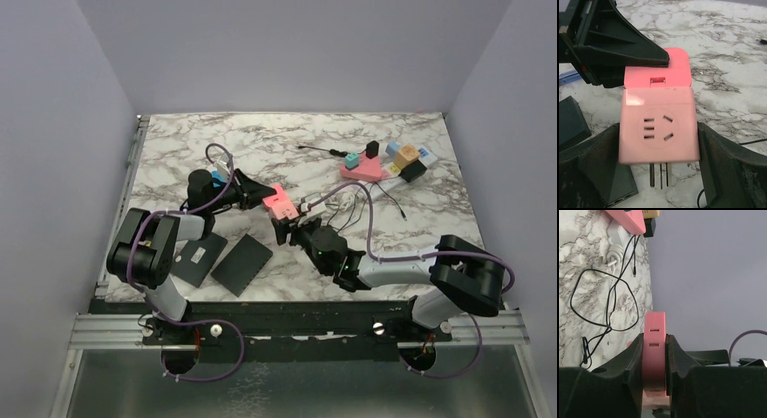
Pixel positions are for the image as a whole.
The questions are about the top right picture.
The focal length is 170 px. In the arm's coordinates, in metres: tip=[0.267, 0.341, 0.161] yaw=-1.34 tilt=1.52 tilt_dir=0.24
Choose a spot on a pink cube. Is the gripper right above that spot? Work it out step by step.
Pink cube: pixel (658, 128)
Where the gripper would land: (659, 127)
Error right in the picture ≈ 0.004 m
Error up in the picture ≈ -0.010 m
Picture right, in the arm's axes = (cos(yaw), sin(yaw)) = (cos(-1.34), sin(-1.34)) = (0.229, -0.973)
Picture up, in the arm's axes = (-sin(yaw), cos(yaw)) = (0.973, 0.229)
Move = error right * picture right + error up * picture up = 0.004 * (0.229, -0.973) + (-0.010) * (0.973, 0.229) = (-0.009, -0.006) m
New position = tip + move = (0.267, 0.341) + (-0.009, -0.006) = (0.258, 0.335) m
Length of the move = sqrt((-0.009)^2 + (-0.006)^2) = 0.011 m
Lined up (within 0.02 m)? 0.011 < 0.02, so yes
